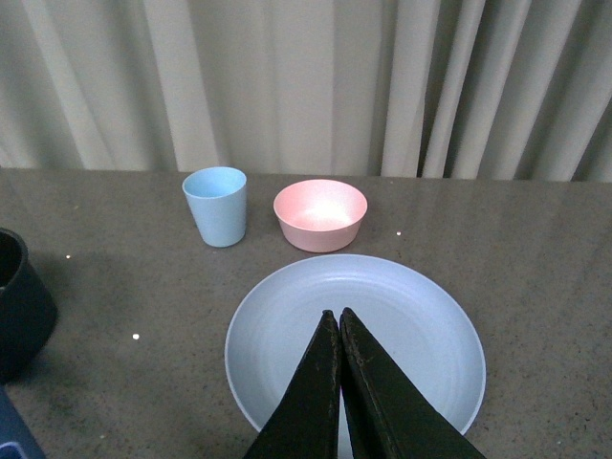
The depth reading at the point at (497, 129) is 60.3 cm.
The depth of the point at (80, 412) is 31.6 cm.
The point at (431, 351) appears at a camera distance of 35.2 cm.
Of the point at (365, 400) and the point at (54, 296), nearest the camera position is the point at (365, 400).
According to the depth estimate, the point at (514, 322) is 39.1 cm from the camera.
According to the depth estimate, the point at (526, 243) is 50.5 cm from the camera.
